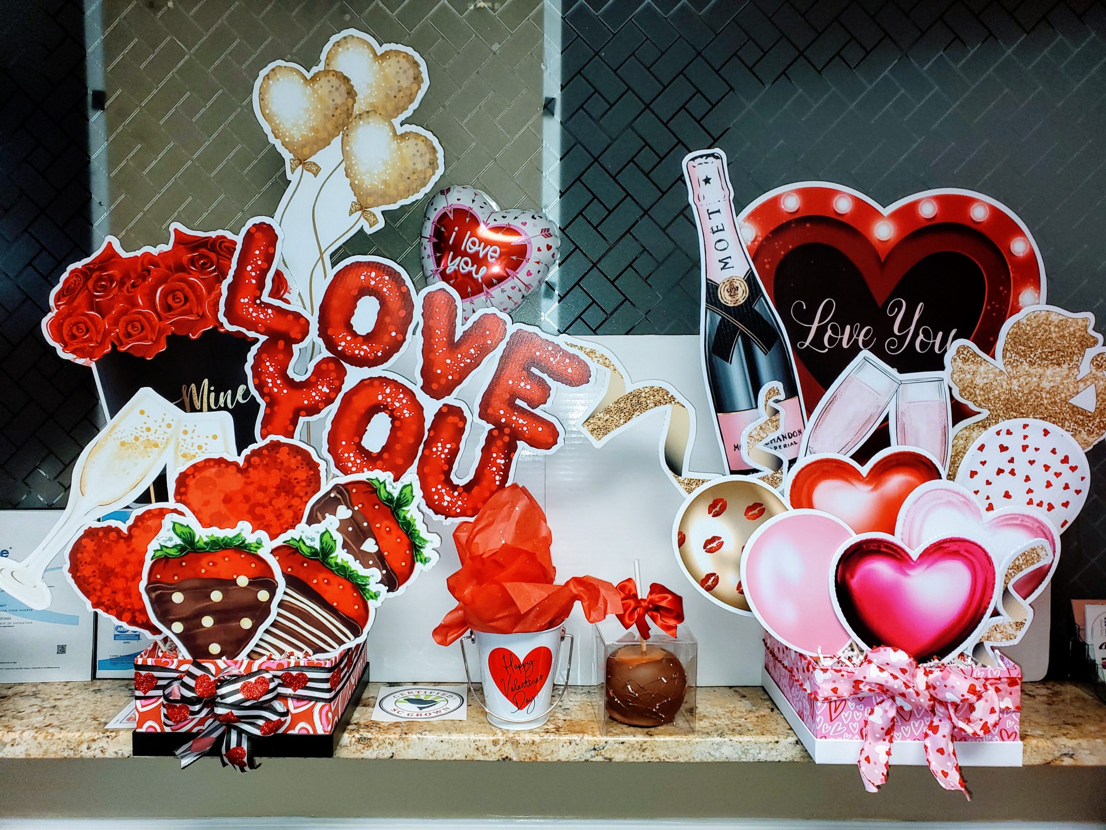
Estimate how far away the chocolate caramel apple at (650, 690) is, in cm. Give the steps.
Edge pixels: (645, 644), (645, 726)
Physical span: about 9.6 cm
Apparent span = 726 - 644 = 82 px
Focal length: about 830 px
Distance = focal length * physical span / apparent span = 830 * 9.6 / 82 = 97.2 cm
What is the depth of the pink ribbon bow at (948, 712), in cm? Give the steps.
Edge pixels: (819, 692), (1013, 692)
Physical span: about 19.1 cm
Apparent span = 1013 - 819 = 194 px
Distance = focal length * physical span / apparent span = 830 * 19.1 / 194 = 81.7 cm
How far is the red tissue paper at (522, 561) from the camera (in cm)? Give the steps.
Edge pixels: (449, 591), (619, 591)
Physical span: about 19.2 cm
Apparent span = 619 - 449 = 170 px
Distance = focal length * physical span / apparent span = 830 * 19.2 / 170 = 93.7 cm
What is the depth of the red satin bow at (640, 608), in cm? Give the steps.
Edge pixels: (615, 614), (683, 614)
Physical span: about 7.8 cm
Apparent span = 683 - 615 = 68 px
Distance = focal length * physical span / apparent span = 830 * 7.8 / 68 = 95.2 cm
